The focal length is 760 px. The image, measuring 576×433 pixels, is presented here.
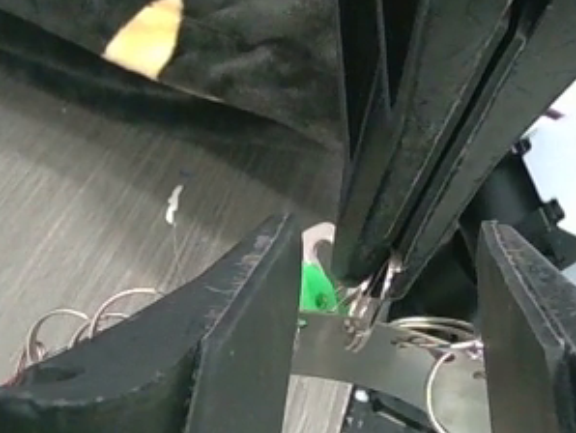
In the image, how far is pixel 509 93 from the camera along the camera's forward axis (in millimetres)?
139

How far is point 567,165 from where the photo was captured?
1.369ft

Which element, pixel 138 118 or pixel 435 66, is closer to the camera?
pixel 435 66

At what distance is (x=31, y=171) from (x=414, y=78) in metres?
0.373

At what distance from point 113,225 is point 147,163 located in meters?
0.056

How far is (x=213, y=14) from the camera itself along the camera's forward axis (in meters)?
0.421

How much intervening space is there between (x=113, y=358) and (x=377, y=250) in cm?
8.6

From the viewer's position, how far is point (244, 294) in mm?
109

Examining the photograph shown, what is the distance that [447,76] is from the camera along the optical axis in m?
0.137

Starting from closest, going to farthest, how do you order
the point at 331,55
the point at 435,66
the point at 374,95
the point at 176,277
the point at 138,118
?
1. the point at 435,66
2. the point at 374,95
3. the point at 331,55
4. the point at 176,277
5. the point at 138,118

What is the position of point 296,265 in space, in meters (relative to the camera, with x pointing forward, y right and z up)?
(0.155, 0.002, -0.010)

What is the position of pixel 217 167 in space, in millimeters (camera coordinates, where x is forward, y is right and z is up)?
(535, -47, 35)

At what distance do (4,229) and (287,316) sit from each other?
33.2cm

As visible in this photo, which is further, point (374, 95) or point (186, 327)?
point (374, 95)

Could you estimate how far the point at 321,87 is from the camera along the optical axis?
1.348ft

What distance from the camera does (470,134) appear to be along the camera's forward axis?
144 millimetres

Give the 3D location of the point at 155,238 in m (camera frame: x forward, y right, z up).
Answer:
(0.482, -0.079, -0.012)

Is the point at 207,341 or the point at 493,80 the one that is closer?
the point at 207,341

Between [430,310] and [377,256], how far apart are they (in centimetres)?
37.0

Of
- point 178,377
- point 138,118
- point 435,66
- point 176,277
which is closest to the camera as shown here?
point 178,377

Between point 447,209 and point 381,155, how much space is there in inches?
0.70

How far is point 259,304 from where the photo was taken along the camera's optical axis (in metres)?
0.118

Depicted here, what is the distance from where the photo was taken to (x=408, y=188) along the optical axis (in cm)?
15.1
